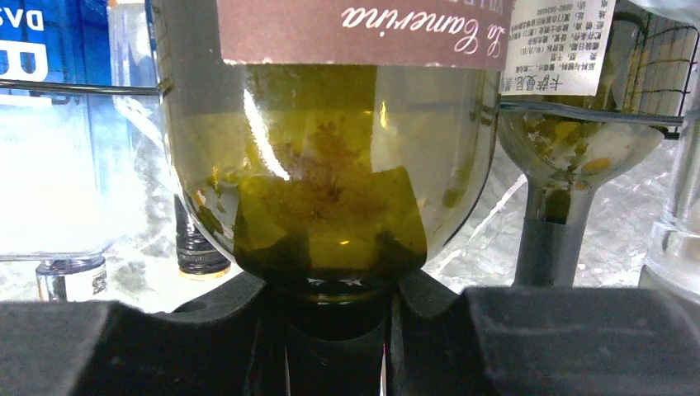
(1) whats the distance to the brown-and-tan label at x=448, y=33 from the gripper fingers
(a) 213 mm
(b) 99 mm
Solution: (b)
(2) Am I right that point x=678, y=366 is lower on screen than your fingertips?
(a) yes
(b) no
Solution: (a)
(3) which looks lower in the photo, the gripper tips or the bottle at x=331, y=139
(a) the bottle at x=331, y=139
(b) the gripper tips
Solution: (b)
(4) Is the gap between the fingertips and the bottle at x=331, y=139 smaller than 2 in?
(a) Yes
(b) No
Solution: (b)
